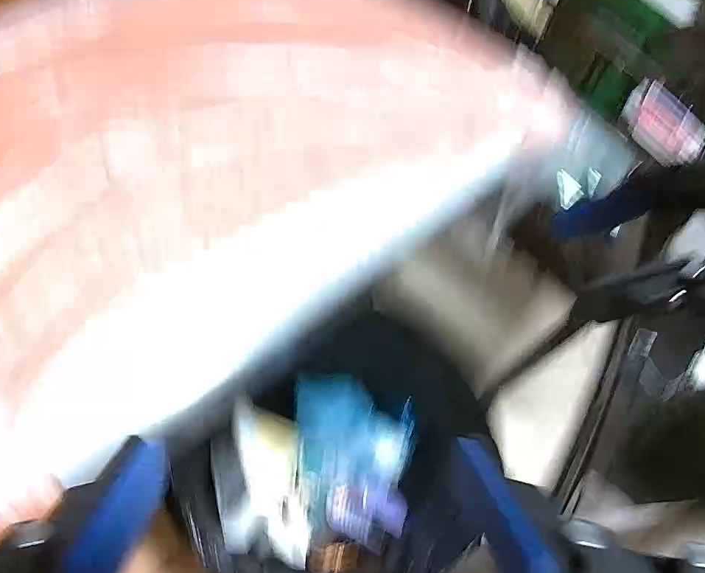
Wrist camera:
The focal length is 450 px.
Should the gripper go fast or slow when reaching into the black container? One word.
Slow
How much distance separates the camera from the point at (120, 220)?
18.8 centimetres
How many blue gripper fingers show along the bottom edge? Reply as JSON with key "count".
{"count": 2}
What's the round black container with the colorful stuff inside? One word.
Bin
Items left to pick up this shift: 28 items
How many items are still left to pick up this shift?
28 items left
